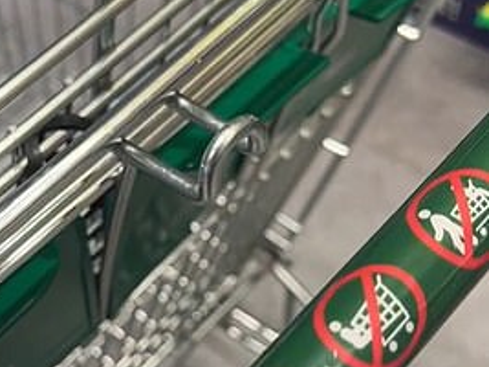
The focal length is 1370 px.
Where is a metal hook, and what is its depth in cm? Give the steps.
Location: (213, 155)
Edge pixels: (134, 166), (266, 133)
Size in the image = sqrt((266 - 134)**2 + (166 - 133)**2) = 136 px
True size ~ 5.0 cm
Distance = focal length * true size / size in the image = 1370 * 5.0 / 136 = 50.4 cm
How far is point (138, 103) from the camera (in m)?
0.525
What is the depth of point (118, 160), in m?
0.523
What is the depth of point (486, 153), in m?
0.523
